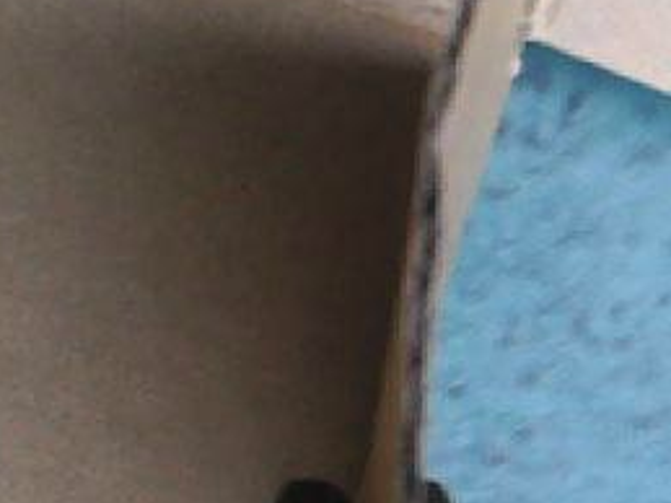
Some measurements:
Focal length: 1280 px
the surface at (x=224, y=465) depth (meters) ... 0.20
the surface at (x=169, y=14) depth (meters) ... 0.18
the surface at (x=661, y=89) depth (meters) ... 0.20
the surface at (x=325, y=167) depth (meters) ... 0.19
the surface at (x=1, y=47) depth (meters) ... 0.17
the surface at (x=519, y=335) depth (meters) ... 0.20
